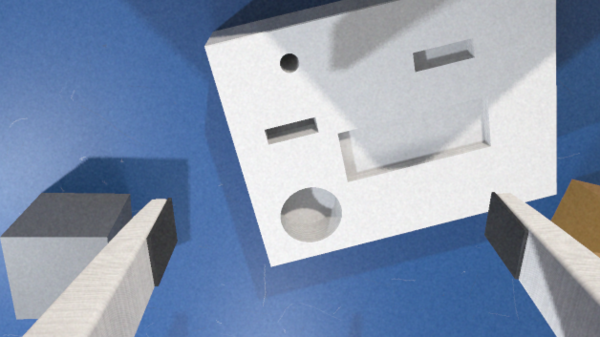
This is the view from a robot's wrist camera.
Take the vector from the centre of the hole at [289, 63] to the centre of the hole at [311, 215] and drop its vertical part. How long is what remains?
71 millimeters

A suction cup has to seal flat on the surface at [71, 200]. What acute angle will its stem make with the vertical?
90°

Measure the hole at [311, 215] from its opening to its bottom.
18 millimeters

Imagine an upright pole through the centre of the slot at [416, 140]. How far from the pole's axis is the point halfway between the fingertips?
49 millimeters

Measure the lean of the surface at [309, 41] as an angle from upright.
90°

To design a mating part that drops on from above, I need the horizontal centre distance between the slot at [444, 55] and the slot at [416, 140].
38 millimeters

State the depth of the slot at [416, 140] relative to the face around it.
5 millimeters

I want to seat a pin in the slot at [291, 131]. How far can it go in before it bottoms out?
13 millimeters

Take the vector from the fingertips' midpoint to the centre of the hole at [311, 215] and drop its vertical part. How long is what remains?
36 millimeters

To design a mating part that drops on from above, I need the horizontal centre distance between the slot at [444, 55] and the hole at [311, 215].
91 millimeters

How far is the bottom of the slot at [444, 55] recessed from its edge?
7 millimeters

